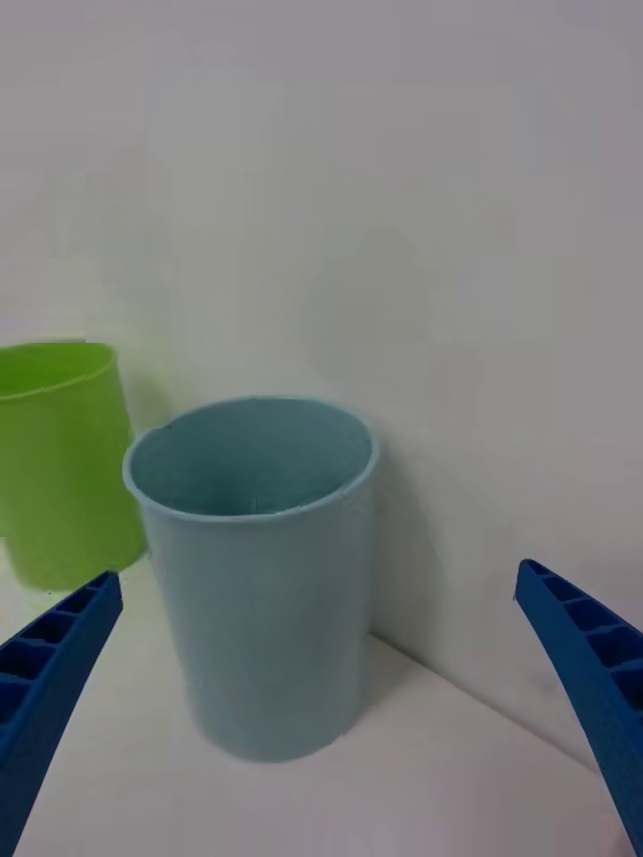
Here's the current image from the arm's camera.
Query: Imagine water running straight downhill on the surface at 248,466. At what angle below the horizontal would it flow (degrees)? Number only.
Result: 87
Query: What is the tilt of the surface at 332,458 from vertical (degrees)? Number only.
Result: 2
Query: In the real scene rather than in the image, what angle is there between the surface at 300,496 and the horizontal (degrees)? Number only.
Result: 88
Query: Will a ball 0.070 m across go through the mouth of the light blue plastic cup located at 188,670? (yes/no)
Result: Yes
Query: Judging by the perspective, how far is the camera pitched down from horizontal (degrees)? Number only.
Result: 26
